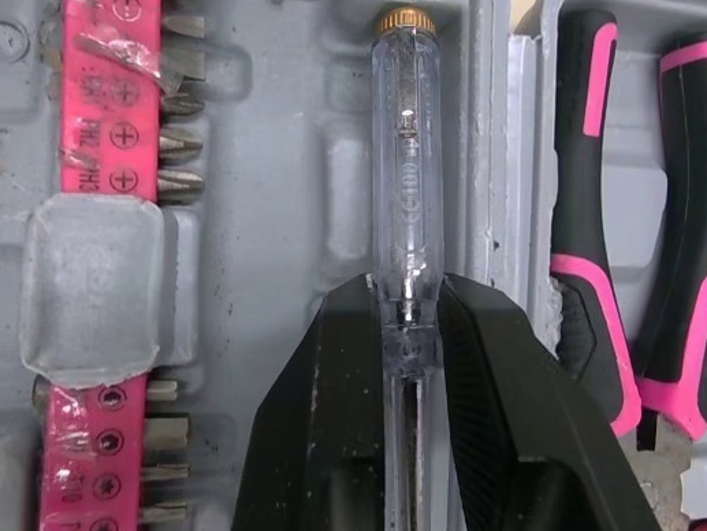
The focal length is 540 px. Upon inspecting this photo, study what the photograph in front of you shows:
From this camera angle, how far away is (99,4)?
91 mm

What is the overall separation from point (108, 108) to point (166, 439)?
60mm

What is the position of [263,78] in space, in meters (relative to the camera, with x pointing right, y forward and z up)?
(-0.019, 0.111, 0.039)

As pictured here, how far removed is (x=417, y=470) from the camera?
0.102 meters

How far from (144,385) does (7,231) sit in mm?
40

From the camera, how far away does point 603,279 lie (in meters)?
0.117

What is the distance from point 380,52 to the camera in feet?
0.352

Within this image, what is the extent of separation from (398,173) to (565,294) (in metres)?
0.047

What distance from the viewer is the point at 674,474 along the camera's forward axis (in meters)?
0.126

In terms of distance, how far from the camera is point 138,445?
9.7 cm

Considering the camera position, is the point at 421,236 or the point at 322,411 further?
the point at 421,236

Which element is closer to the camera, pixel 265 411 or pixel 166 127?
pixel 265 411

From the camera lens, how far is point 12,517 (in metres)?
0.095

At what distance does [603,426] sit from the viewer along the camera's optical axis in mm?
63

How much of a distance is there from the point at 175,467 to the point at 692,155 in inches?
5.37

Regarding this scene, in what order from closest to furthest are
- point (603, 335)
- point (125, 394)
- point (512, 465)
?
point (512, 465), point (125, 394), point (603, 335)

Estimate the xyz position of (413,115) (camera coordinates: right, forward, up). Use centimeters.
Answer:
(1.2, 10.6, 3.0)

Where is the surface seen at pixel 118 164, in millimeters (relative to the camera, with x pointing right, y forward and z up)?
(-41, 94, 18)

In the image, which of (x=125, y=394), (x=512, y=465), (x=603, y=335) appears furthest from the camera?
(x=603, y=335)

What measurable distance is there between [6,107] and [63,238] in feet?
0.110

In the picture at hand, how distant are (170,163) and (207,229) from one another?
0.015 meters

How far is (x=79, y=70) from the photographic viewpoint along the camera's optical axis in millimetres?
91

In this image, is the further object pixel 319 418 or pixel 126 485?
pixel 126 485
